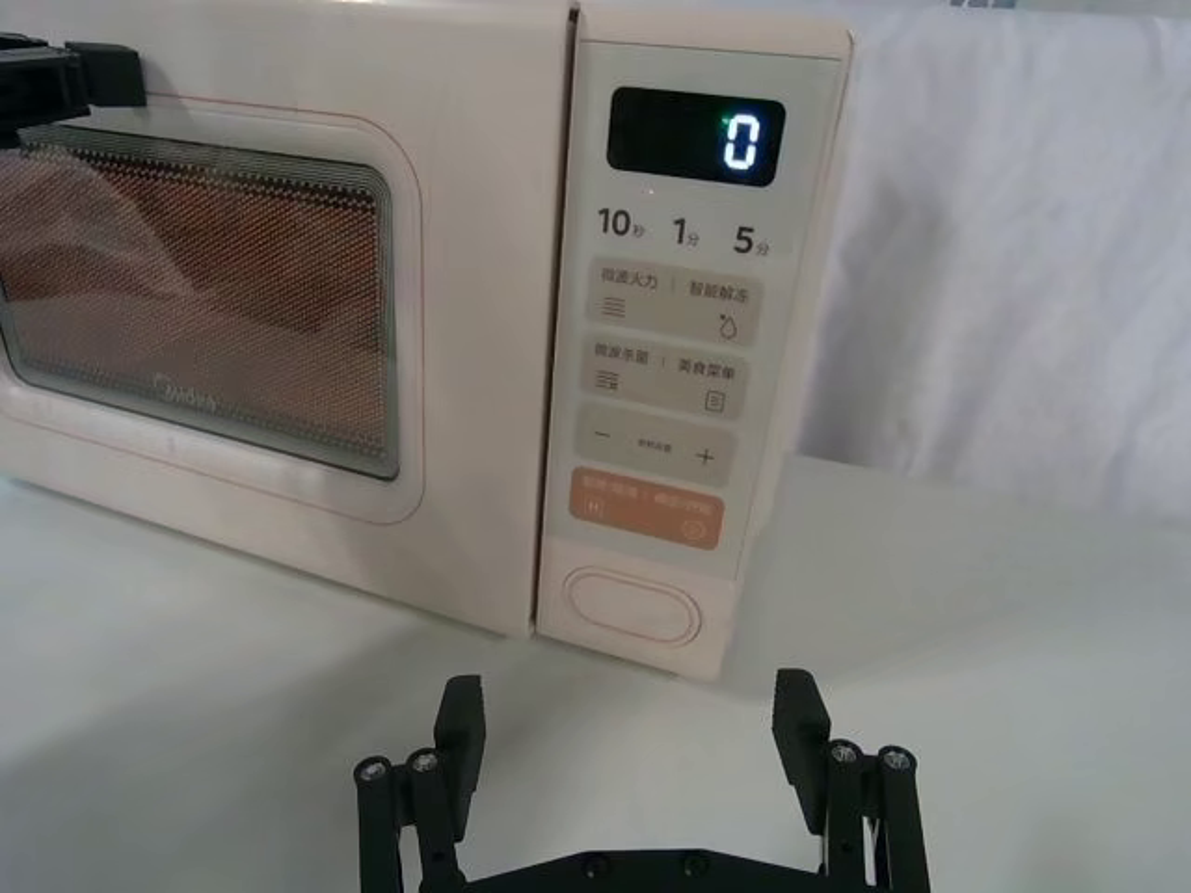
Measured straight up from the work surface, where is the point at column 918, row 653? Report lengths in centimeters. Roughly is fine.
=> about 0 cm
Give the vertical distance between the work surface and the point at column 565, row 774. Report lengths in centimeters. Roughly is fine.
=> about 0 cm
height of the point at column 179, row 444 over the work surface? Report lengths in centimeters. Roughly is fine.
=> about 6 cm
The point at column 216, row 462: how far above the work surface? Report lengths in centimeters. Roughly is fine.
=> about 6 cm
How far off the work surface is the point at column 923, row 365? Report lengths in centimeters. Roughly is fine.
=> about 5 cm
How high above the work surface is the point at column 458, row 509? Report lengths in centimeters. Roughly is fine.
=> about 7 cm
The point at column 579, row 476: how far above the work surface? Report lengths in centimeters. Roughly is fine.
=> about 10 cm
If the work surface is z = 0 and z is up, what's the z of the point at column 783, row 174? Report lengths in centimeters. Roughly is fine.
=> about 21 cm
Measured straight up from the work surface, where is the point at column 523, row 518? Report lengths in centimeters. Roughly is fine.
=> about 7 cm
